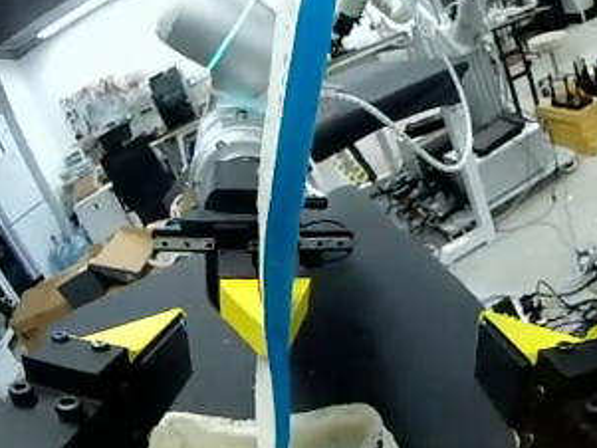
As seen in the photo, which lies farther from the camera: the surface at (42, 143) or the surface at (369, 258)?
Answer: surface at (42, 143)
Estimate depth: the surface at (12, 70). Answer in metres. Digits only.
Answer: 4.03
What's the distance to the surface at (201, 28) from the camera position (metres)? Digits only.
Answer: 0.37
